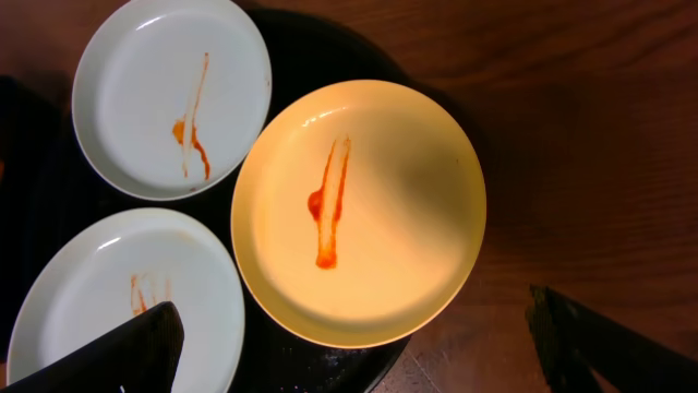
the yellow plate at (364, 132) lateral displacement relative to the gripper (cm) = 1.3 right
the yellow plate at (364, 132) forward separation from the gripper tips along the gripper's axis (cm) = 19.1
